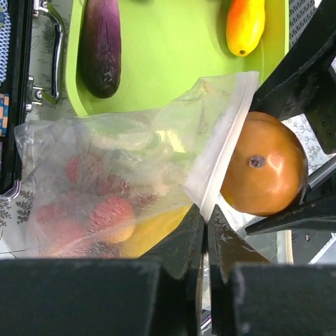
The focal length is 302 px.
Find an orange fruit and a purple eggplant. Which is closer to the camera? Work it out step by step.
Orange fruit: at (245, 25), depth: about 43.5 cm
Purple eggplant: at (100, 44), depth: about 31.9 cm
Compare the depths: 31.9 < 43.5
Closer to the camera: purple eggplant
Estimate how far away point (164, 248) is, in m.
0.088
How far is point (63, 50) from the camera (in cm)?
33.0
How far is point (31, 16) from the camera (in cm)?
28.9
